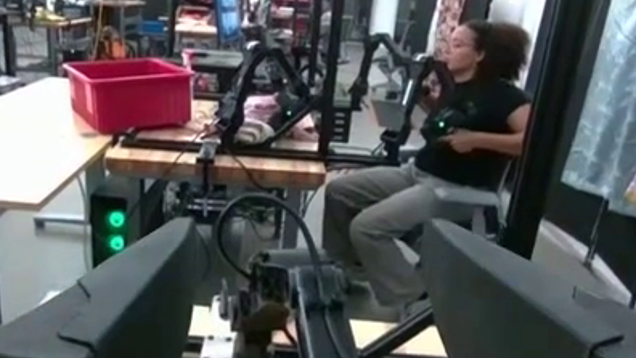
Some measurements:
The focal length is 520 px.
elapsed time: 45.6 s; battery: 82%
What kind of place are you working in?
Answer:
You are in an indoor workshop or robotics lab with wooden-topped workbenches.
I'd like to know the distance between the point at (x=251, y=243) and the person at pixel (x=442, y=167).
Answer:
1.26 metres
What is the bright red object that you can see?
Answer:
A red plastic bin
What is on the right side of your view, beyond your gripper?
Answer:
A seated person in a black top and grey trousers is there.
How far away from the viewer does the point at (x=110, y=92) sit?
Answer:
1.97 metres
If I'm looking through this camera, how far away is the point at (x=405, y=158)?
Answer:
2.34 metres
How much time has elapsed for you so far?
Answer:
45.6 seconds
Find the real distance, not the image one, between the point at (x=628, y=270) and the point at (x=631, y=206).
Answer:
0.35 metres
